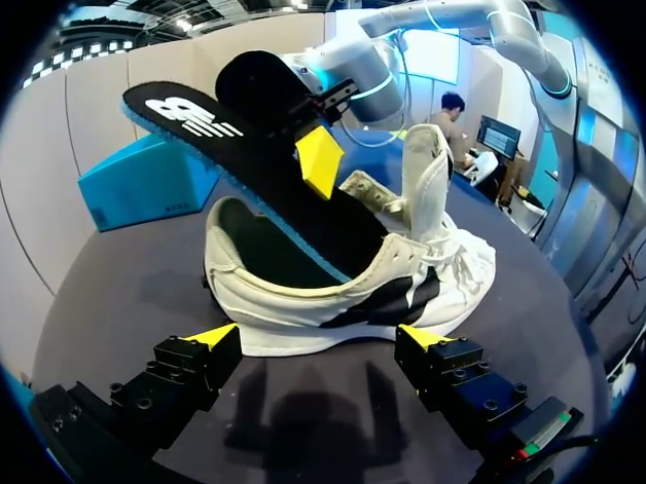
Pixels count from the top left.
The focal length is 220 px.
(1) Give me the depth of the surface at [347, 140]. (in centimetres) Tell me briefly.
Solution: Depth: 72 centimetres.
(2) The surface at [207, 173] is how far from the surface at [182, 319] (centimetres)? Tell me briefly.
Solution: About 30 centimetres apart.
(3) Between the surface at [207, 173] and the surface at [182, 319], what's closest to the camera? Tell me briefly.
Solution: The surface at [182, 319] is closer.
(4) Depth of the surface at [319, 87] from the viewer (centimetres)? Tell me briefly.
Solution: 23 centimetres from the camera.
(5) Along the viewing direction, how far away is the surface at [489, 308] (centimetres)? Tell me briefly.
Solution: That's 20 centimetres.
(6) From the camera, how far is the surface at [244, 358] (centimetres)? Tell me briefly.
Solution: Its depth is about 16 centimetres.
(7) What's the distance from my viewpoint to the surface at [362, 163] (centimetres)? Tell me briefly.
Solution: Its depth is about 53 centimetres.
